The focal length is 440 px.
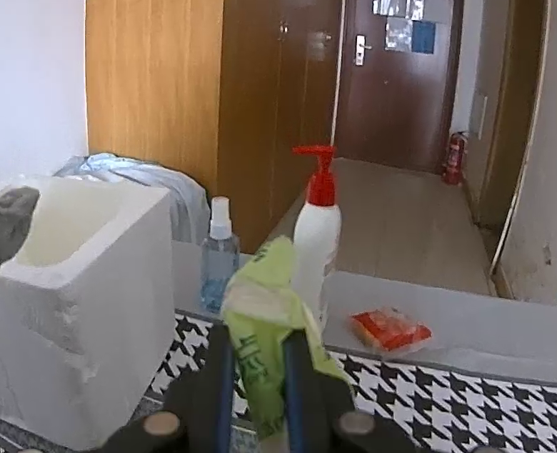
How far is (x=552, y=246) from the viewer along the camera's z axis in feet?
4.55

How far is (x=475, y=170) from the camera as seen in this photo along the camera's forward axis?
2.95 m

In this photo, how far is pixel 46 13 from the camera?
1.24 metres

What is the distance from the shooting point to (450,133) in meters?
3.56

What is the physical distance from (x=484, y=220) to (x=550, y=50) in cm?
137.2

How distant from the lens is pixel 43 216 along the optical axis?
14.77 inches

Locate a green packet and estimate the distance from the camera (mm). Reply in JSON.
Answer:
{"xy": [268, 311], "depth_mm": 120}

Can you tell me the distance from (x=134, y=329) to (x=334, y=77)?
3.54 metres

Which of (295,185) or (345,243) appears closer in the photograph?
(345,243)

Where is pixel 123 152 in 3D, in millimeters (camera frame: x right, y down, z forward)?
(-602, -290, 1620)

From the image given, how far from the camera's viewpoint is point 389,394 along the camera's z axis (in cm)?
37.6

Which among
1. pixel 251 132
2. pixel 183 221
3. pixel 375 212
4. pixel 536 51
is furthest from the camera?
pixel 375 212

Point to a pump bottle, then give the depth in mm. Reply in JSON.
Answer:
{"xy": [318, 232], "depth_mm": 388}

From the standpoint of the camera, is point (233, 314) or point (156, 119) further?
point (156, 119)

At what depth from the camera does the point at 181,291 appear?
1.676 ft

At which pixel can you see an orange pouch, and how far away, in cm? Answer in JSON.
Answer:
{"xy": [391, 329], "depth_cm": 42.9}

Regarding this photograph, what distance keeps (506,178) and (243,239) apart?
68.92 inches

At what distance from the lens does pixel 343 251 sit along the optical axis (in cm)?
226.5

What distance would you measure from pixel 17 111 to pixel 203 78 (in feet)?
2.14

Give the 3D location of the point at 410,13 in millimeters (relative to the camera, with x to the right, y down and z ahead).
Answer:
(1131, -1788, 3277)
